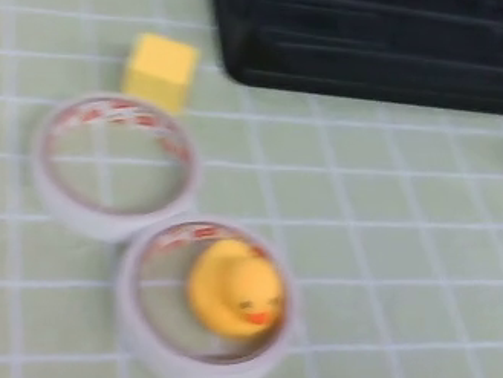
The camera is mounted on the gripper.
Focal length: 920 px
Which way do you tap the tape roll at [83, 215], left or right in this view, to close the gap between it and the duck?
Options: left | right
right
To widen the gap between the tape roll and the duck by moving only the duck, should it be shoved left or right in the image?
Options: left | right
right
